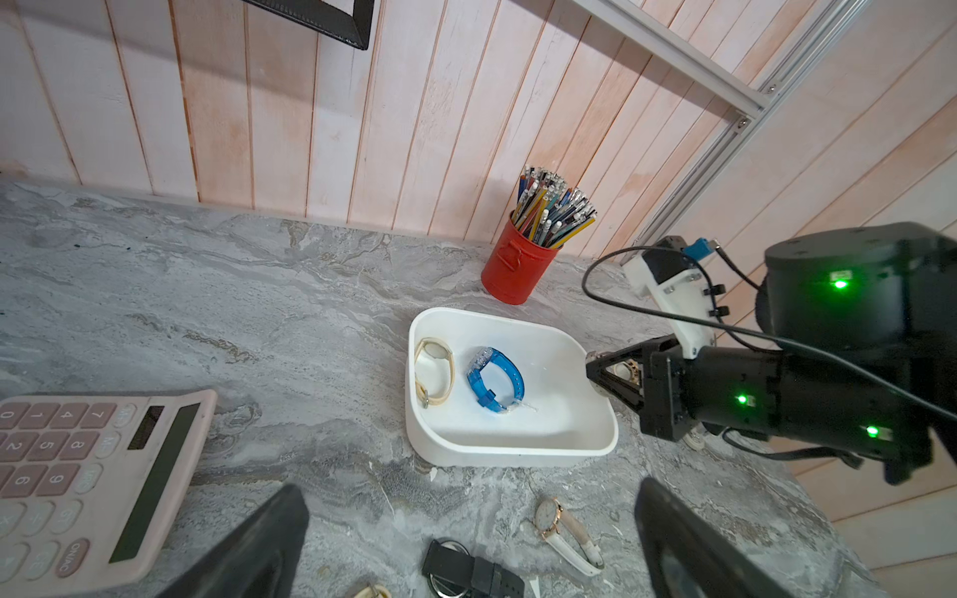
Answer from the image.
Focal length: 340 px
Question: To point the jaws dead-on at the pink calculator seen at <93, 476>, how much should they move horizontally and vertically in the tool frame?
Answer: The alignment correction needed for the pink calculator seen at <93, 476> in the gripper's own frame is 25.3 cm to the left and 10.8 cm down.

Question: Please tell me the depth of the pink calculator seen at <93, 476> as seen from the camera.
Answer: The pink calculator seen at <93, 476> sits about 22.4 cm away.

